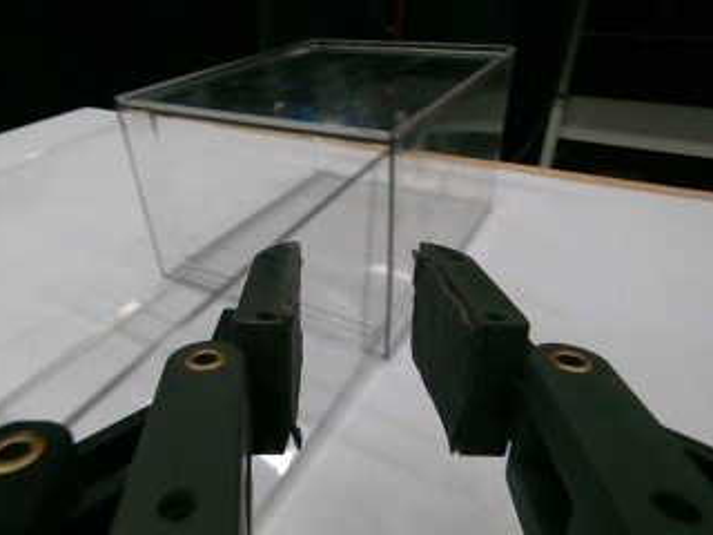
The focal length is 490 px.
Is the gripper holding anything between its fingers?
No, nothing is held
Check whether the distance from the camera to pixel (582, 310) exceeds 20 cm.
yep
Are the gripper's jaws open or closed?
Open
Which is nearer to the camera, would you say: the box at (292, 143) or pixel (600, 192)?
That would be the box at (292, 143).
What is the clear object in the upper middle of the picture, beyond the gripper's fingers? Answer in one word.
Box
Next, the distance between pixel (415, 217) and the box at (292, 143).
Just about 6.6 cm.
